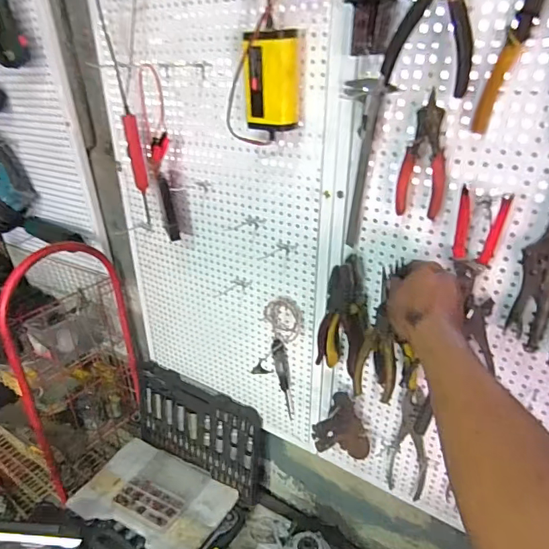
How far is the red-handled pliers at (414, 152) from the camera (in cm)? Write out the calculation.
Edge pixels: (434, 90), (431, 221)
Physical size parallel to the image plane ≈ 16.2 cm
Apparent size = √((434 - 431)² + (221 - 90)²) = 131 px
Focal length ≈ 470 px
Depth = focal length × physical size / apparent size = 470 × 16.2 / 131 = 58.1 cm
